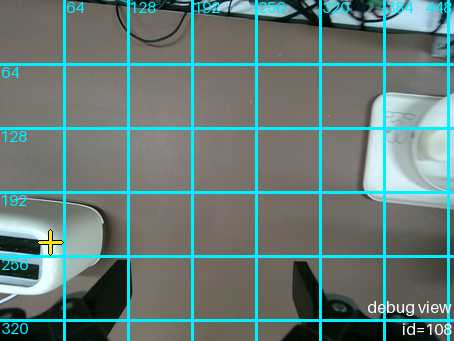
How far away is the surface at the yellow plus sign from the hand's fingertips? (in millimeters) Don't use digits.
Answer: three hundred ninety-three millimetres
